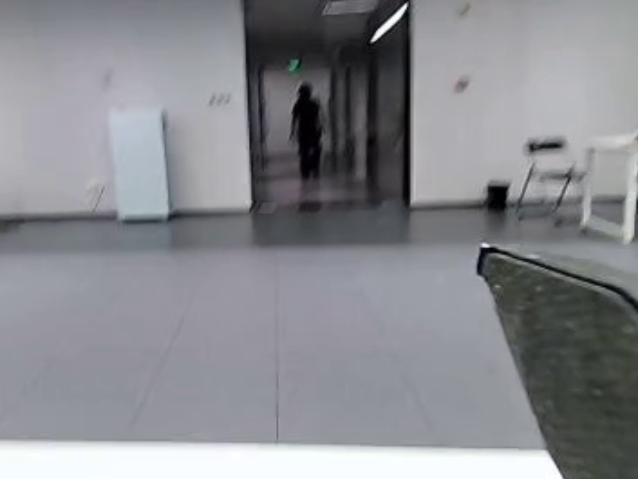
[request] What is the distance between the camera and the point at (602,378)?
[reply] Depth: 0.071 m.
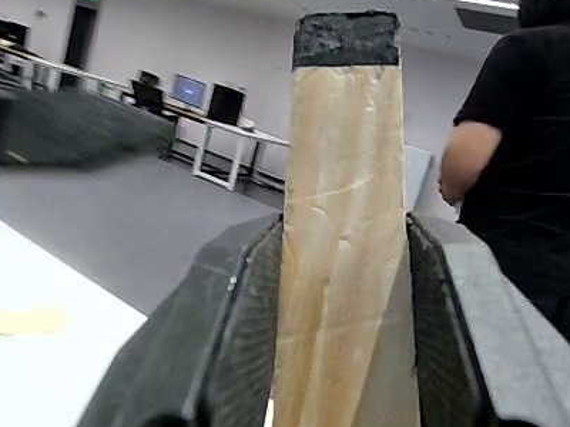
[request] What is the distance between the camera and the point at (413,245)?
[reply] Depth: 0.088 m.
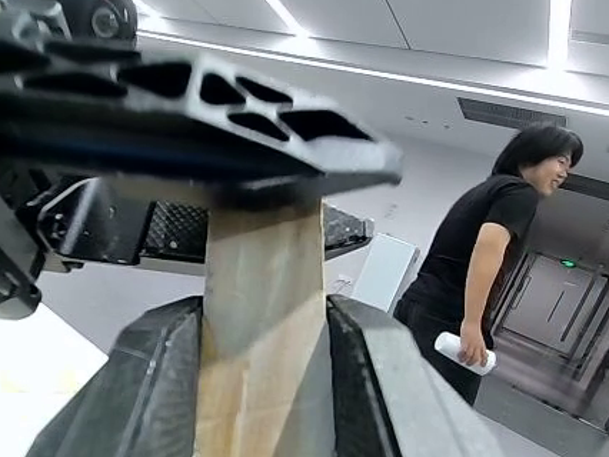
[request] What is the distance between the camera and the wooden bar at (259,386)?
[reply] Depth: 0.088 m.
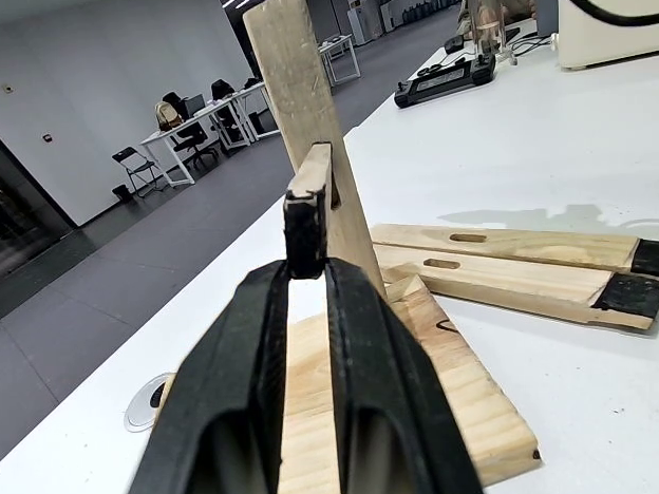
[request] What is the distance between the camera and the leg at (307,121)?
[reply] Depth: 0.175 m.
